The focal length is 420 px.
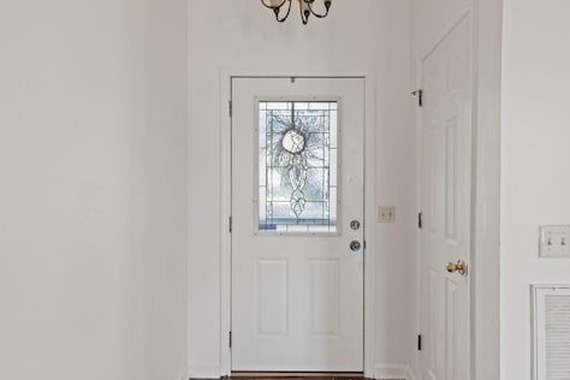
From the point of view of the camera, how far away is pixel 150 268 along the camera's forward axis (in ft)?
7.16

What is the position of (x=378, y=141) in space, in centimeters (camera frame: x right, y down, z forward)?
(62, -32, 280)

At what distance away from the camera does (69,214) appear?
1.42m

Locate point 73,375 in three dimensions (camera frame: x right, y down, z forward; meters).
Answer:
(-0.71, 0.63, 1.45)

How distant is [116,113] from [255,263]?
57.5 inches

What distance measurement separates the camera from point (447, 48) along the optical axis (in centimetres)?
210

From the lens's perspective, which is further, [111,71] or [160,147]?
[160,147]

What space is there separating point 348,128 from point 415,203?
67 cm

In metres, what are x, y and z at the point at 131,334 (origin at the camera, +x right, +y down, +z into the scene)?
(-0.69, 0.66, 1.93)

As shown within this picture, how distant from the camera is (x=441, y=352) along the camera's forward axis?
216cm

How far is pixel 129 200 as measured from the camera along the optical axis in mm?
1920

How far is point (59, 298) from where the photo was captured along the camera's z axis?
136 centimetres

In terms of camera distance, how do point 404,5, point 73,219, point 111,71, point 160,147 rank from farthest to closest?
point 404,5 > point 160,147 > point 111,71 > point 73,219

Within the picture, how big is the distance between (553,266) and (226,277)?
6.43ft

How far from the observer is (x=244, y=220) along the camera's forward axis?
2878mm

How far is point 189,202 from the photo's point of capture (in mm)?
2875

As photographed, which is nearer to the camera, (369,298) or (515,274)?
(515,274)

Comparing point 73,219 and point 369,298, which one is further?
point 369,298

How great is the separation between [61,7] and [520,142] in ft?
5.28

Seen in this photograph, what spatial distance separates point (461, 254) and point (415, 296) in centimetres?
86

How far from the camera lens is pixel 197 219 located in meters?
2.88

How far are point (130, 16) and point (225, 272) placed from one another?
1.65m

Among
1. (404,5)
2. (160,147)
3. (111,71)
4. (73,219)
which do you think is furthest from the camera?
(404,5)
